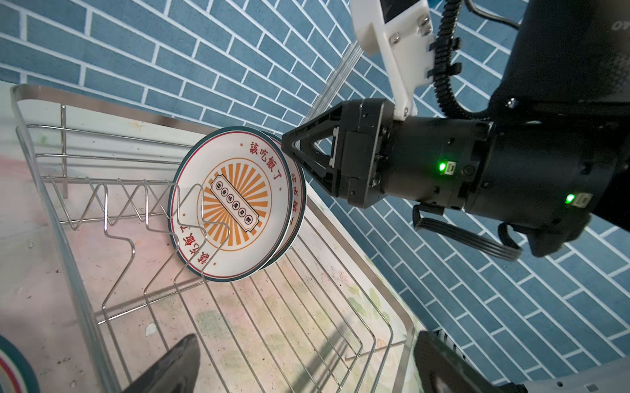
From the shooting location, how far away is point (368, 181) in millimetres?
144

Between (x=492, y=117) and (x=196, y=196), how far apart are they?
12.36 inches

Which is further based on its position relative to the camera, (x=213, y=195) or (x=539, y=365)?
(x=539, y=365)

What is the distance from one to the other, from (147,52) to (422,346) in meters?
0.577

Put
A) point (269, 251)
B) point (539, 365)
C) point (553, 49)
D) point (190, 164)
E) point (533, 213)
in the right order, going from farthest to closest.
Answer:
point (539, 365), point (190, 164), point (269, 251), point (533, 213), point (553, 49)

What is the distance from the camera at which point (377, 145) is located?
0.142 m

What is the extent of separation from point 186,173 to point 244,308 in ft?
0.626

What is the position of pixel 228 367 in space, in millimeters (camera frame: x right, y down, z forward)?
(-86, 158, 244)

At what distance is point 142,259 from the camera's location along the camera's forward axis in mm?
268

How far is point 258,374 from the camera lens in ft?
0.843

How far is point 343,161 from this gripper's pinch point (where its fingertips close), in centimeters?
10.4

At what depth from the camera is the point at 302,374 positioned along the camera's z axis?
0.947ft

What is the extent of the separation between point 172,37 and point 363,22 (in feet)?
1.433

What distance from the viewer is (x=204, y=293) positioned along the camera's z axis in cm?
28.5

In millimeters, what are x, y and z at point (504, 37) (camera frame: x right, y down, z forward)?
(457, -384, 512)

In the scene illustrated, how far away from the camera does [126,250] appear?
26.4cm

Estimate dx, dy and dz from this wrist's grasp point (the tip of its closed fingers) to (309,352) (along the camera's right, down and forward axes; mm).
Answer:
(5, 133, 221)

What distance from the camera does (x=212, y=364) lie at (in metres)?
0.237

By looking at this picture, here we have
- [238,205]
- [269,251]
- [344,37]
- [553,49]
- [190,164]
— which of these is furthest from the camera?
[344,37]

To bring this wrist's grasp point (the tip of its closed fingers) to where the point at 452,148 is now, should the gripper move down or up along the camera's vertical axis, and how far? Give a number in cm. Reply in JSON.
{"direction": "up", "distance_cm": 8.8}

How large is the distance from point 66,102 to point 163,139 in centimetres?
23.4

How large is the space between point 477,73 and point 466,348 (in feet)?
2.179

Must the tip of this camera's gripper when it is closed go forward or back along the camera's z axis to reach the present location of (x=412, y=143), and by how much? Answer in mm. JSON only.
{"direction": "forward", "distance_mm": 50}

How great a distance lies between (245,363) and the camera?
10.14 inches

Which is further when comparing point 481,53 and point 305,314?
point 481,53

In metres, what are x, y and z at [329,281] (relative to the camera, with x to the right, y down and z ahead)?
(0.047, 0.128, 0.452)
